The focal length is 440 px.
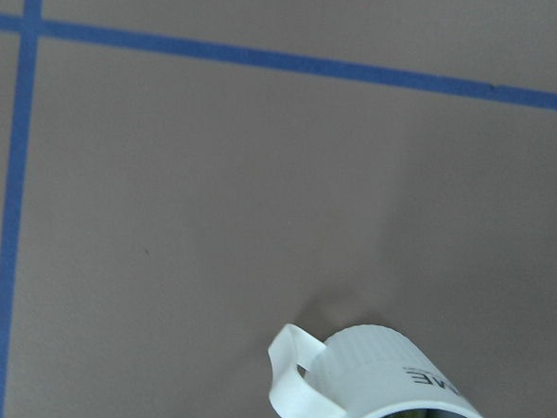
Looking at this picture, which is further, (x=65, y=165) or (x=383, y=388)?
(x=65, y=165)

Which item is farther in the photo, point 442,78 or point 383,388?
point 442,78

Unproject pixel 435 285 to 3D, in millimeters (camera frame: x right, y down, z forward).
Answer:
(94, 46, 263)

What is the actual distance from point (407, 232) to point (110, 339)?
0.186m

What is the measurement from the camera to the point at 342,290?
26.1 centimetres

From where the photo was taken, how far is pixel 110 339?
0.846 feet

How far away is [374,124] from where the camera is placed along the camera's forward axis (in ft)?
0.839

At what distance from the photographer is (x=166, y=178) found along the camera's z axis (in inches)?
9.95

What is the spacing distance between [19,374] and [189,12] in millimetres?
231

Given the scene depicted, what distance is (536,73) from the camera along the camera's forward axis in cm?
25.8

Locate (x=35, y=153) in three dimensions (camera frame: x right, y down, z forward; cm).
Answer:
(-13.7, -3.1, 24.9)

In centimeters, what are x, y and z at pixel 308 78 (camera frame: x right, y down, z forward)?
(1.7, -7.4, 25.2)

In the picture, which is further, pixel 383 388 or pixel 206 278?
pixel 206 278

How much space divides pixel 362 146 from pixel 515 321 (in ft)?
0.469

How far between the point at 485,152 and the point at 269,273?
0.146m

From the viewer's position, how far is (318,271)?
0.260 m

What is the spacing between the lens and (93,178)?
0.251 m

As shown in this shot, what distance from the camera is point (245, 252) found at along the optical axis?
258mm

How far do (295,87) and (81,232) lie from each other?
0.485 feet

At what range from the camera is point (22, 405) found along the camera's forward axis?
258 millimetres

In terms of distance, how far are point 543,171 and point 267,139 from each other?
166 millimetres
